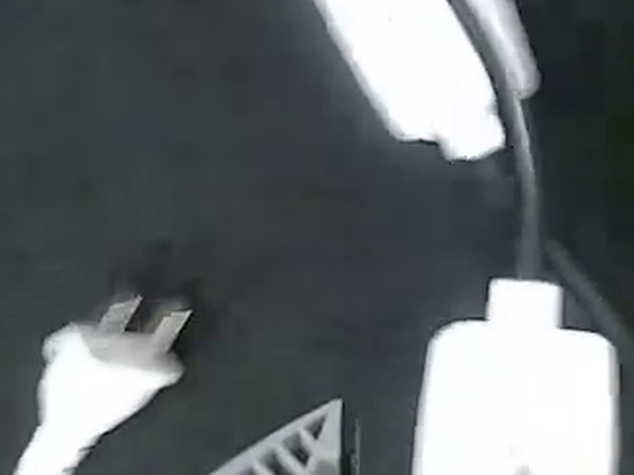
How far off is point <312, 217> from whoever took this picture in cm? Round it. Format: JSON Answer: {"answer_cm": 20}
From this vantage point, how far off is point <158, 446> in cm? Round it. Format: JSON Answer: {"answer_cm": 21}
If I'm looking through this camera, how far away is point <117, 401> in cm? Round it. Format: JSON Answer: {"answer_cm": 19}
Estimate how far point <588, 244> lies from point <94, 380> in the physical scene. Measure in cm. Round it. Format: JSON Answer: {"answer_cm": 11}
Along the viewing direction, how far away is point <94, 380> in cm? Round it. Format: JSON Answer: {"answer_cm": 19}
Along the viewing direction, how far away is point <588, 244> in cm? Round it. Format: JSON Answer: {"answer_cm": 19}
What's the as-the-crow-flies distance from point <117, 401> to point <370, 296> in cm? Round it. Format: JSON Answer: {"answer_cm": 6}
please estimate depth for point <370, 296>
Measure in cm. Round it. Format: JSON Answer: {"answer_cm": 20}
